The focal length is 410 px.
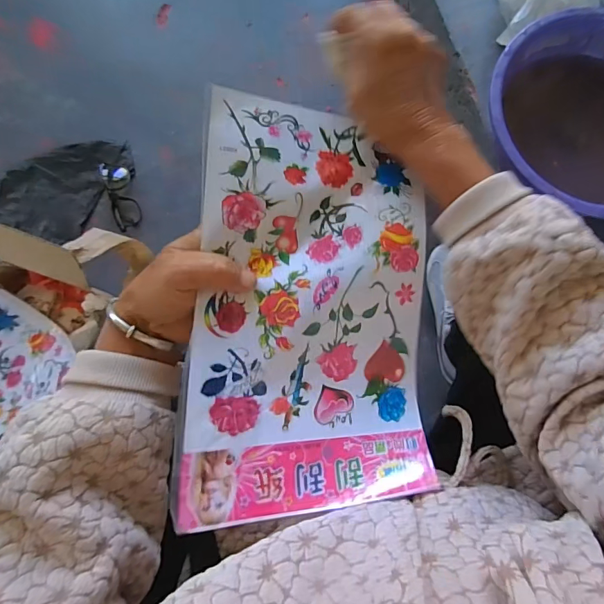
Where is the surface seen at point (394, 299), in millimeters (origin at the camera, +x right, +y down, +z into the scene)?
(70, -4, 302)

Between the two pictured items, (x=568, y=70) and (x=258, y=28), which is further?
(x=258, y=28)

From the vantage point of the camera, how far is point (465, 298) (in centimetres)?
27.4

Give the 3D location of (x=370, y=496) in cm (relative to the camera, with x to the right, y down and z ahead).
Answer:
(4.7, 12.2, 28.1)

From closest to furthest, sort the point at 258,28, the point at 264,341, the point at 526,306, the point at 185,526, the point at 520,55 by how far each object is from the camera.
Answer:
the point at 526,306, the point at 185,526, the point at 264,341, the point at 520,55, the point at 258,28

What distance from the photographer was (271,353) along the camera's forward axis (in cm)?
29.5

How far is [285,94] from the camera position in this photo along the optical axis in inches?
31.68

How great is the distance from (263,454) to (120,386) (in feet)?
0.34

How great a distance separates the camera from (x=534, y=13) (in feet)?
1.66

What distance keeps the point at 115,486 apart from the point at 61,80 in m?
0.86

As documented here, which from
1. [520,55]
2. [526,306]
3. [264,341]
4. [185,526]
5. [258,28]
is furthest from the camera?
[258,28]

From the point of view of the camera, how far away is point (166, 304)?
28.3 centimetres

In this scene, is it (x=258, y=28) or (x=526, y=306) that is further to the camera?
(x=258, y=28)

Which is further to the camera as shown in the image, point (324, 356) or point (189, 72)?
point (189, 72)

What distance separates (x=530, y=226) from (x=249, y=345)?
198 millimetres

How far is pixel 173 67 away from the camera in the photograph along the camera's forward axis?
0.82 metres

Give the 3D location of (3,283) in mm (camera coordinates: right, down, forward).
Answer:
(-420, -34, 644)

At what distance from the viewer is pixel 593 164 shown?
51.1cm

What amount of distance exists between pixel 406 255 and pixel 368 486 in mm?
158

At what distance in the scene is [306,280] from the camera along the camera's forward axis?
0.967ft

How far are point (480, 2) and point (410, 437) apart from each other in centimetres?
68.5

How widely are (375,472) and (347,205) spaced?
188 millimetres

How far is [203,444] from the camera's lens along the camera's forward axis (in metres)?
0.27
